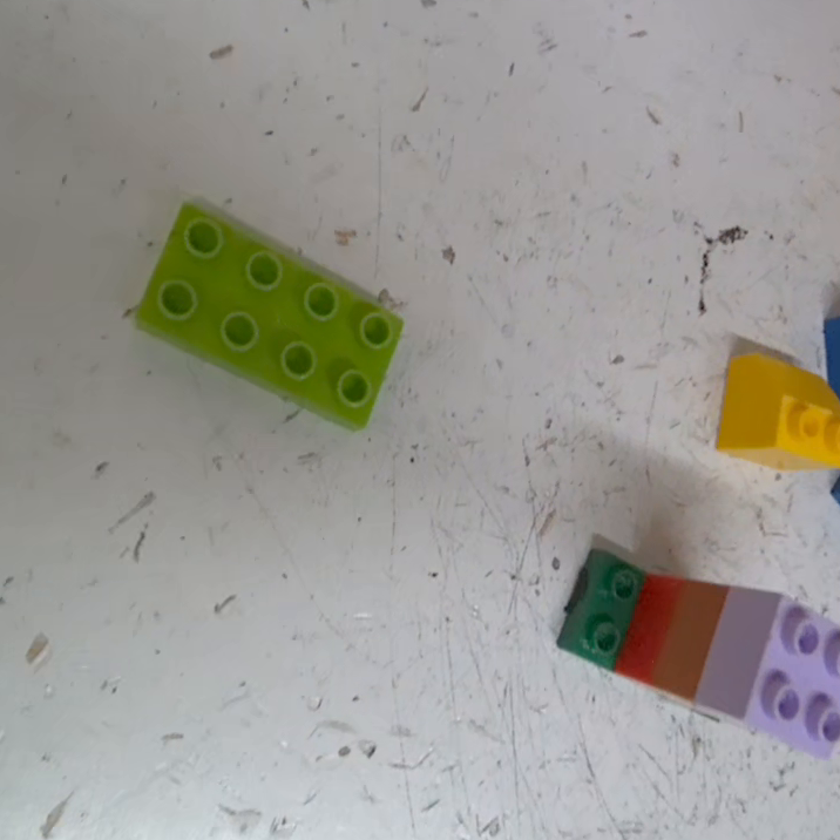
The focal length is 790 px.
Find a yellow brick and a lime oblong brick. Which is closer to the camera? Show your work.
Yellow brick: at (790, 428), depth ~ 24.8 cm
Lime oblong brick: at (243, 300), depth ~ 20.1 cm
Compare the depths: 20.1 < 24.8
Closer: lime oblong brick
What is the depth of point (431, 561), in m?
0.230
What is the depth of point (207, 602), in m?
0.206
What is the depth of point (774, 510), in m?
0.282
